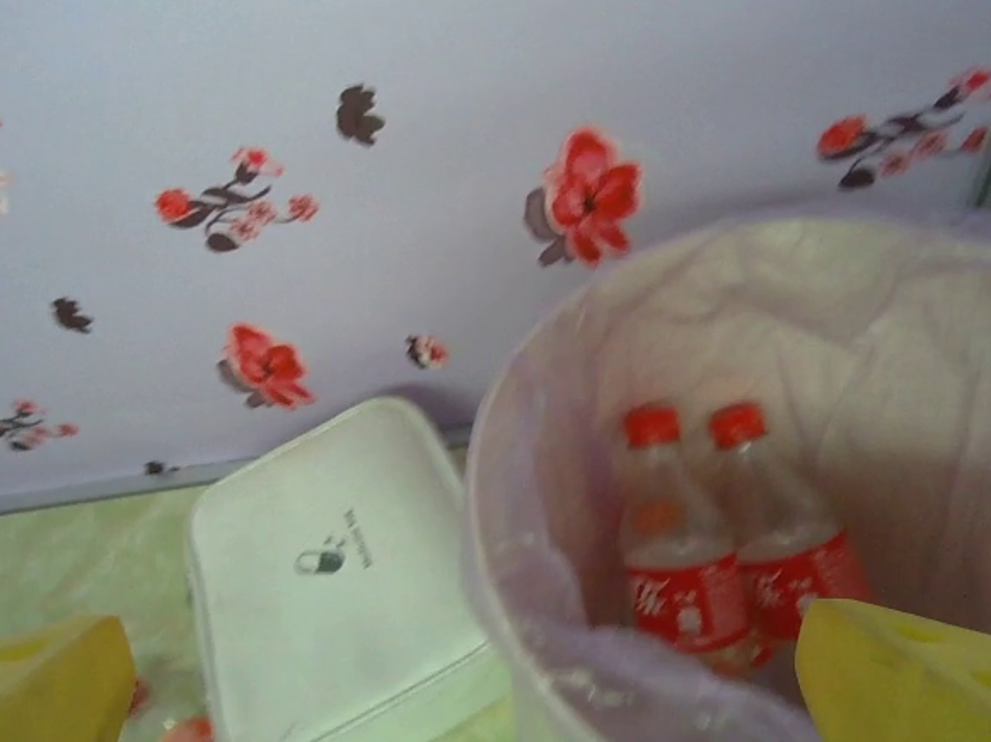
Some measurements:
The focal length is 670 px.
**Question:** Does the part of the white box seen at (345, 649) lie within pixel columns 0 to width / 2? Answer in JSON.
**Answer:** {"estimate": "yes"}

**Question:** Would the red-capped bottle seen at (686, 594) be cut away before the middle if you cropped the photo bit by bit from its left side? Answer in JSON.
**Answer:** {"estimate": "no"}

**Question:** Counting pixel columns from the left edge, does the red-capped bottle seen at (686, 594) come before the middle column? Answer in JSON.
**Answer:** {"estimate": "no"}

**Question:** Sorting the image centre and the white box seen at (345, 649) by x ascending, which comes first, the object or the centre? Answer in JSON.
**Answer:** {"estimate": "the object"}

